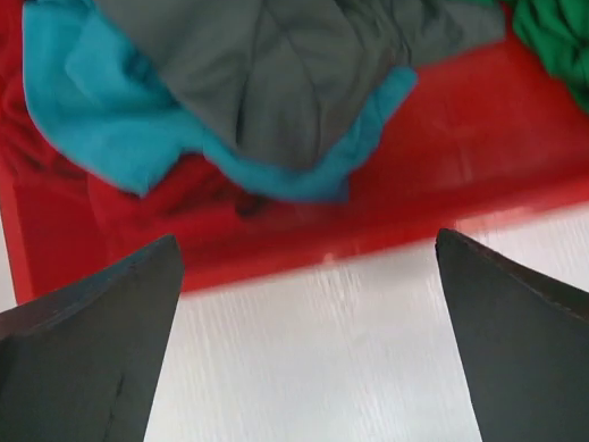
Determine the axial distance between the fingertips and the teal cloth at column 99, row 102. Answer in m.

0.092 meters

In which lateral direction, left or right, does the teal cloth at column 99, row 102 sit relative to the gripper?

left

